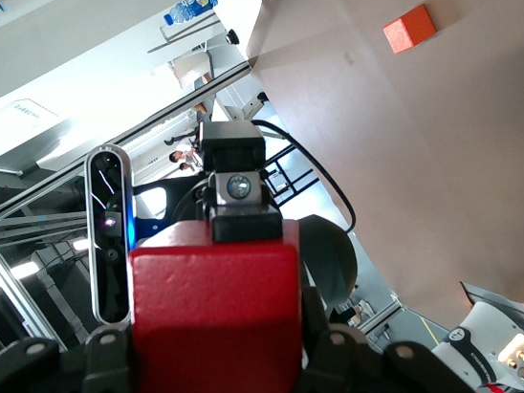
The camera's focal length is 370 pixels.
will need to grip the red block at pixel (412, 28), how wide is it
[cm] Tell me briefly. The estimated width of the red block at pixel (412, 28) is 5.0 centimetres.
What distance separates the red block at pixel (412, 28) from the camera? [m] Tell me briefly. The camera sees the red block at pixel (412, 28) at a depth of 0.583 metres.
